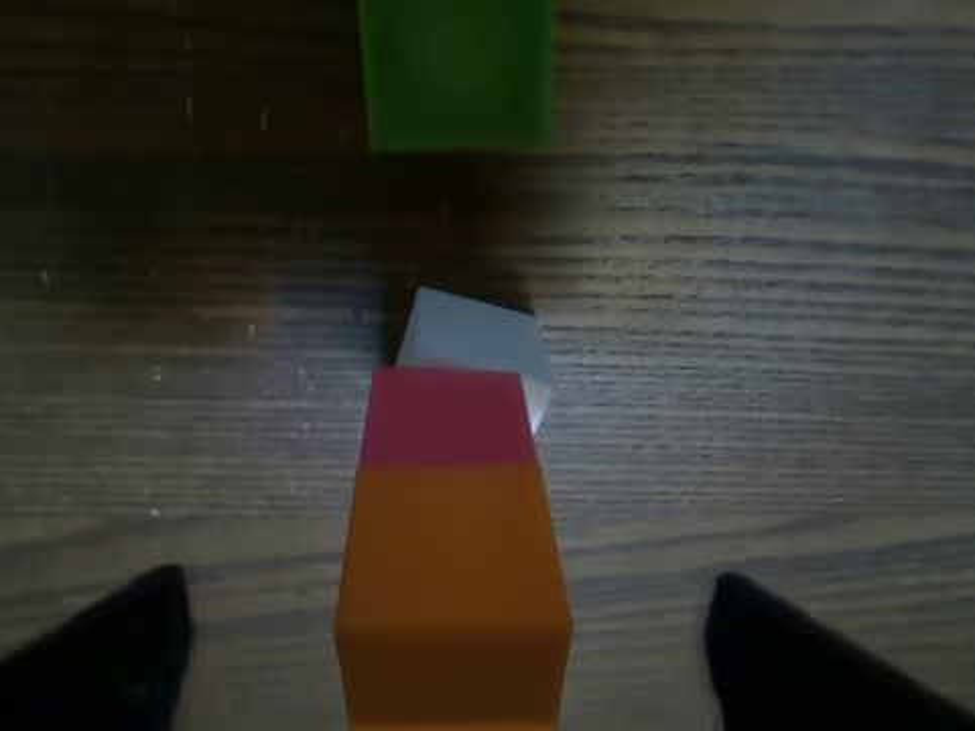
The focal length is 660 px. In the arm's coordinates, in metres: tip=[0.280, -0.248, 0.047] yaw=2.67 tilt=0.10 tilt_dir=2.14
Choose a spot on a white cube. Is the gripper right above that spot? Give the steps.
White cube: pixel (464, 334)
Going straight down, the gripper lands at: (433, 395)
Gap right in the image ≈ 0.005 m
Gap up in the image ≈ 0.023 m
Image right, in the arm's axes = (cos(yaw), sin(yaw)) = (cos(2.67), sin(2.67)) = (-0.891, 0.454)
Image up, in the arm's axes = (-sin(yaw), cos(yaw)) = (-0.454, -0.891)
Move = gap right × image right + gap up × image up = 0.005 × (-0.891, 0.454) + 0.023 × (-0.454, -0.891) = (-0.015, -0.018) m
Target = tip + move = (0.280, -0.248) + (-0.015, -0.018) = (0.265, -0.266) m
Length of the move = √((-0.015)² + (-0.018)²) = 0.023 m
Lined up (within 0.02 m)? 0.023 ≥ 0.02, so no
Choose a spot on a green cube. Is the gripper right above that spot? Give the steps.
Green cube: pixel (456, 51)
Going straight down, the gripper lands at: (433, 395)
Gap right in the image ≈ 0.003 m
Gap up in the image ≈ 0.072 m
Image right, in the arm's axes = (cos(yaw), sin(yaw)) = (cos(2.67), sin(2.67)) = (-0.891, 0.454)
Image up, in the arm's axes = (-sin(yaw), cos(yaw)) = (-0.454, -0.891)
Move = gap right × image right + gap up × image up = 0.003 × (-0.891, 0.454) + 0.072 × (-0.454, -0.891) = (-0.035, -0.063) m
Target = tip + move = (0.280, -0.248) + (-0.035, -0.063) = (0.245, -0.311) m
Length of the move = √((-0.035)² + (-0.063)²) = 0.072 m
Lined up (within 0.02 m)? 0.072 ≥ 0.02, so no
